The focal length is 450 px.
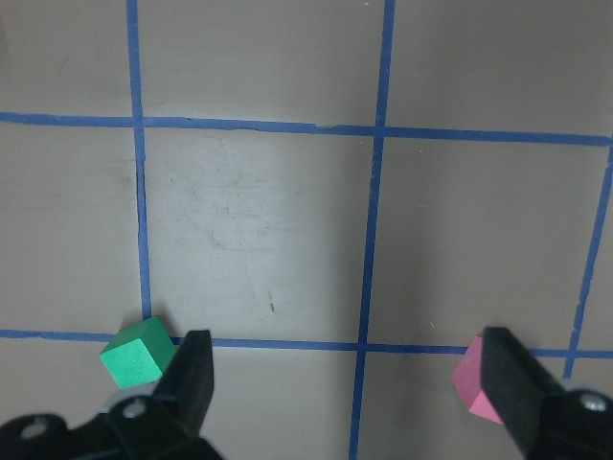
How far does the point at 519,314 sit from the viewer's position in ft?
1.634

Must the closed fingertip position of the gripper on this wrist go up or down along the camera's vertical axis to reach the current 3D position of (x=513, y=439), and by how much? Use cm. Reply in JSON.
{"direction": "down", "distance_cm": 1.9}

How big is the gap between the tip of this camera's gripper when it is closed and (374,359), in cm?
37.4

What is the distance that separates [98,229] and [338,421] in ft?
1.140

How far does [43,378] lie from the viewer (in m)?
0.513

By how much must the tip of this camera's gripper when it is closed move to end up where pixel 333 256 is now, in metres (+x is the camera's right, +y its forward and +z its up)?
(0.010, 0.320, 0.009)

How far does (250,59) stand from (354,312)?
28.4 cm

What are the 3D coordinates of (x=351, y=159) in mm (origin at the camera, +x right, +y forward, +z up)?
(38, 454, 70)

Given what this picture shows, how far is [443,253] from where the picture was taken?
0.480 m

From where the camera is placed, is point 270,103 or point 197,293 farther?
point 197,293

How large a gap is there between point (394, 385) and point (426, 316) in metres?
0.093

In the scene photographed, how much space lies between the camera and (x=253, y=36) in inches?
16.69

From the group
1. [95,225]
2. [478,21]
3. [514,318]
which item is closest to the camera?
[478,21]

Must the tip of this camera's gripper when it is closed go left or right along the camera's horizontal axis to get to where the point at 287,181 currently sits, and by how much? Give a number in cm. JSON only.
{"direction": "left", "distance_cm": 3.8}

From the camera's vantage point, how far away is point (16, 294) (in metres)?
0.486

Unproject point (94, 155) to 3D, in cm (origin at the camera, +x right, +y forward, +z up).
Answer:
(-22.1, 45.0, 7.3)

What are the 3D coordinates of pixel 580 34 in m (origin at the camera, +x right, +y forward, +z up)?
(0.255, 0.425, 0.186)

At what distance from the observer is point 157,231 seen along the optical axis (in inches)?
18.52

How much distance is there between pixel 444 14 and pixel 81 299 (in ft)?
1.553

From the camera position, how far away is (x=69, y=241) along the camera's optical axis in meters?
0.472

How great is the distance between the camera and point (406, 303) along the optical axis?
49.4 cm

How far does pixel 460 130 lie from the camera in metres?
0.448

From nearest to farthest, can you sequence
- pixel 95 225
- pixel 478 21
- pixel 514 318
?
pixel 478 21
pixel 95 225
pixel 514 318

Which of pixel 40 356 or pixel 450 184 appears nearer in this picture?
pixel 450 184

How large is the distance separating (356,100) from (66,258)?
0.346 meters

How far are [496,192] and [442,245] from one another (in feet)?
0.254

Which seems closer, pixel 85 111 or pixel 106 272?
pixel 85 111
